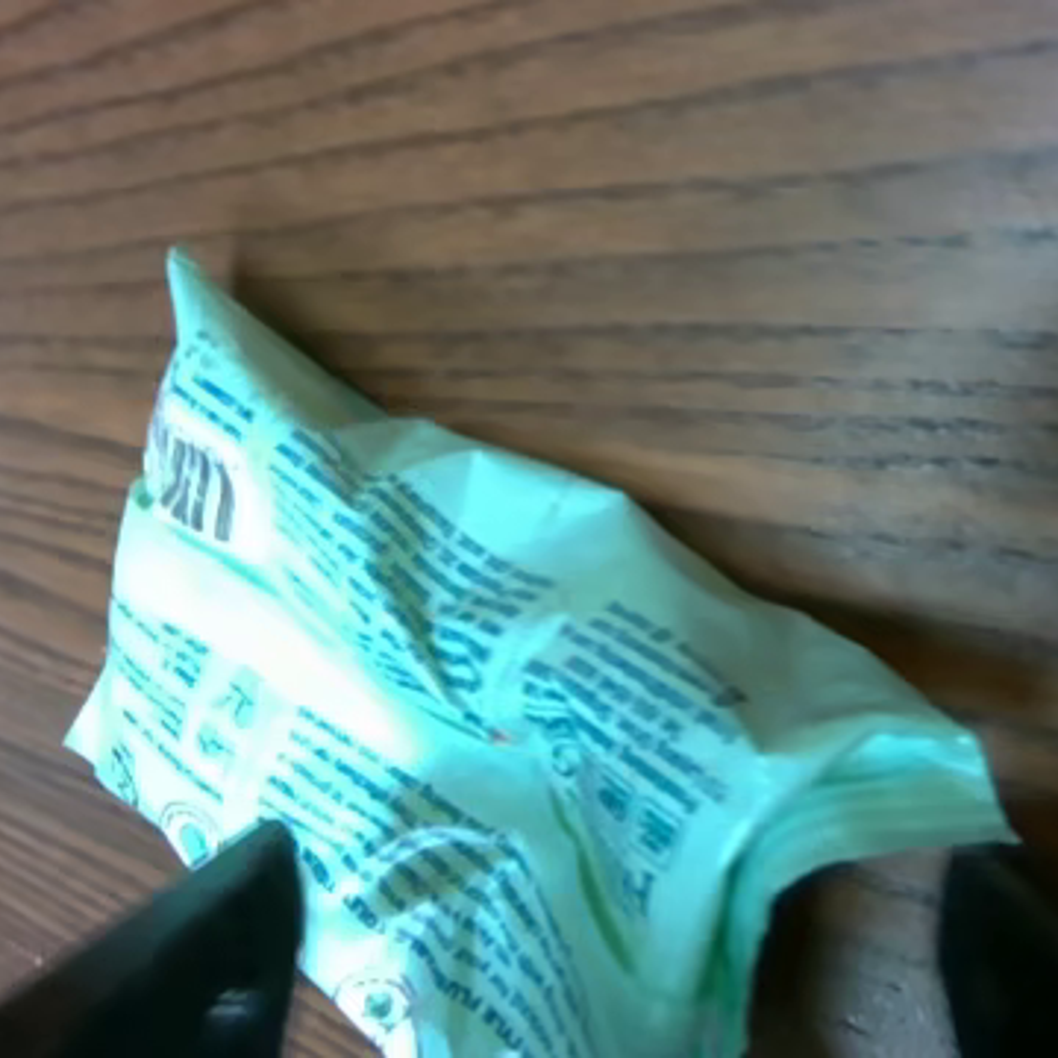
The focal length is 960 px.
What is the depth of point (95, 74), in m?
0.156
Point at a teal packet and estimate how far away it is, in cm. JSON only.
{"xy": [568, 745], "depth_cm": 9.8}
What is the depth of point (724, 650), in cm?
9.7
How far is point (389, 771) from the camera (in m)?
0.106
